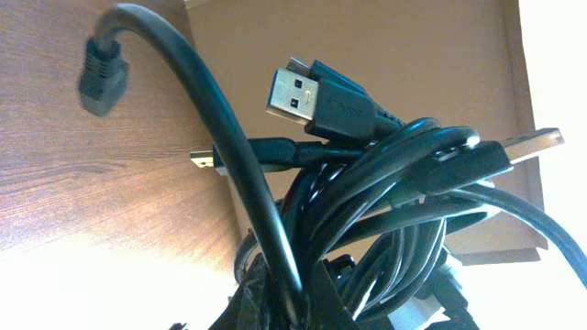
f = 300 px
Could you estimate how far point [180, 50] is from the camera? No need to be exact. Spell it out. Seventy millimetres
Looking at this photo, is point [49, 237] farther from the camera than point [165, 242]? Nope
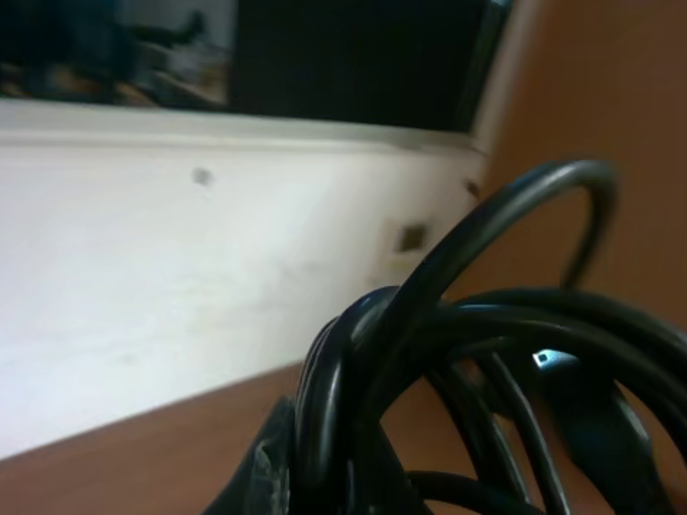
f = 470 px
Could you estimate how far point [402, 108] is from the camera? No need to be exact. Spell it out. Seven hundred seventy-eight millimetres
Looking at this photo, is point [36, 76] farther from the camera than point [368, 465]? Yep
